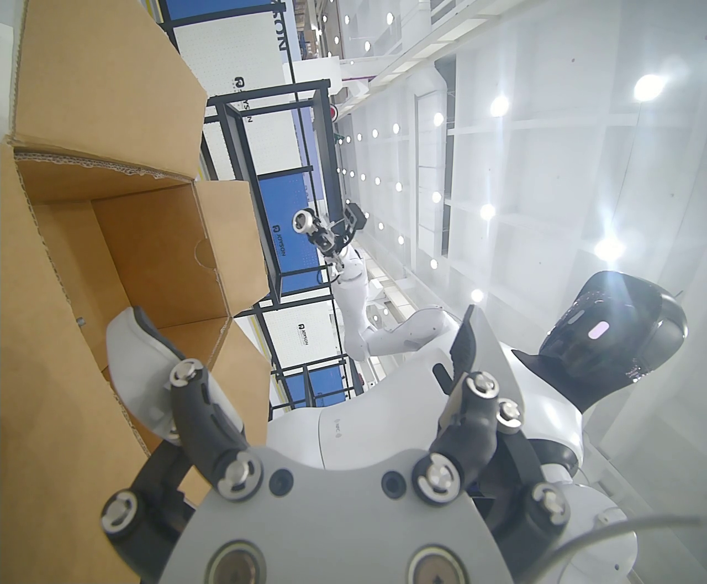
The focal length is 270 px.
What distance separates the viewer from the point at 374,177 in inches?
318.76

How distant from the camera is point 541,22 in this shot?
11.387 ft

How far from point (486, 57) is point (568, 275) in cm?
404.0

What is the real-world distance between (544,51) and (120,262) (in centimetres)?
594.9

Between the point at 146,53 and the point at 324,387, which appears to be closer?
the point at 146,53

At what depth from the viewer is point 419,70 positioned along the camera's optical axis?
19.105ft

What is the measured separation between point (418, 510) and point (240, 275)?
498mm

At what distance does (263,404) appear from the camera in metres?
0.39

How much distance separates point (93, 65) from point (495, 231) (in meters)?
5.94

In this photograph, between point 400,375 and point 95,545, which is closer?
point 95,545

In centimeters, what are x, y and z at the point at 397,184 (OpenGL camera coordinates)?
(168.2, 312.2, -730.0)

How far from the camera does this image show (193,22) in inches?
78.81

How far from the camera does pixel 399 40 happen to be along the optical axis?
569.4 cm

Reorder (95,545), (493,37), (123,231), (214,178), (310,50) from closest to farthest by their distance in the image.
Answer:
(95,545) → (123,231) → (214,178) → (493,37) → (310,50)

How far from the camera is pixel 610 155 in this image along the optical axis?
11.188 ft

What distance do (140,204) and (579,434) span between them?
2.577 feet

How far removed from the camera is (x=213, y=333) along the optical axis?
40.2 cm

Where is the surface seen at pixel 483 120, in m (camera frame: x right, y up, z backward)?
(2.736, 3.300, -4.758)

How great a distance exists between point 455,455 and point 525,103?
594.6 cm

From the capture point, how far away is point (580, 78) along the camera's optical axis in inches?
129.83

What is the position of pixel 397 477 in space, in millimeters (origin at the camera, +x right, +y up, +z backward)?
(14, -44, -62)

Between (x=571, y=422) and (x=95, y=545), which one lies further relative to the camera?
(x=571, y=422)

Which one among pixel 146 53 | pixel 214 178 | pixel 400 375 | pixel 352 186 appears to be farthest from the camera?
pixel 352 186
